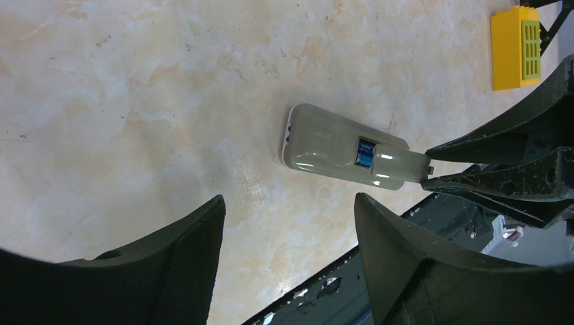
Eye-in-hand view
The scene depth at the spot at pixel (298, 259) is 235 mm.
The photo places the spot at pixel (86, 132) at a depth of 154 mm.
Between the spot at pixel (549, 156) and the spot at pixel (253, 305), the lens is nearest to the spot at pixel (549, 156).
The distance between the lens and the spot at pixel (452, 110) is 345 mm.
